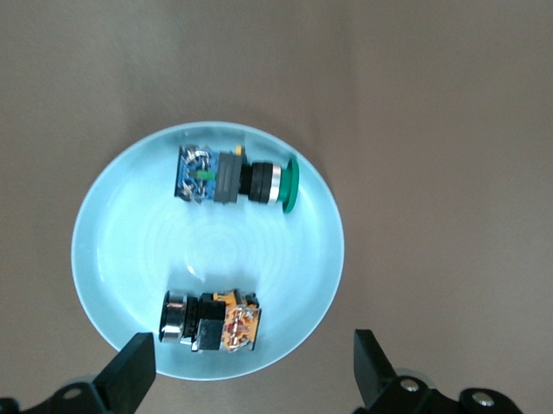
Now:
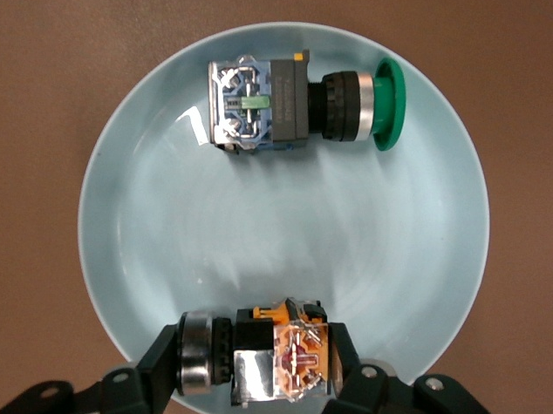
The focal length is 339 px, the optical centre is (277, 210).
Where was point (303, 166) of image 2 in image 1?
[233, 213]
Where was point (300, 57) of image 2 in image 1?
[239, 152]
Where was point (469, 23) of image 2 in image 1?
[353, 135]
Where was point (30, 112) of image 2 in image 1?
[43, 146]
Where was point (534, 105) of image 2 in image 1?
[385, 191]
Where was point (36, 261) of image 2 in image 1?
[32, 251]
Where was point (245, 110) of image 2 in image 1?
[199, 179]
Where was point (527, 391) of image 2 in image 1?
hidden
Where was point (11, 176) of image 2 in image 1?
[22, 189]
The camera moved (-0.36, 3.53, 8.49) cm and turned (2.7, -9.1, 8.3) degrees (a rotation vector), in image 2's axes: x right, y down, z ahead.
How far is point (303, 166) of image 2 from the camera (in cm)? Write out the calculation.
In image 1: (233, 213)
Lens distortion: small
With the camera's turn undone = (233, 213) rotated by (-2.7, 9.1, -8.3) degrees = (289, 231)
Shift in y = 231 - 166 = 65 px
Pixels from centre = 231 - 210 = 21 px
Depth = (focal length × move down - pixels from centre × move ahead) / shift = (339 × 3.53 - 21 × 8.49) / 65 = (1196.67 - 178.29) / 65 = 1018.38 / 65 = 15.7 cm
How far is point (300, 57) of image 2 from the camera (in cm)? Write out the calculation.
In image 1: (239, 152)
Lens distortion: small
With the camera's turn undone = (239, 152) rotated by (-2.7, 9.1, -8.3) degrees = (286, 171)
Shift in y = 171 - 57 = 114 px
Pixels from centre = 171 - 210 = -39 px
Depth = (focal length × move down - pixels from centre × move ahead) / shift = (339 × 3.53 - (-39) × 8.49) / 114 = (1196.67 - (-331.11)) / 114 = 1527.78 / 114 = 13.4 cm
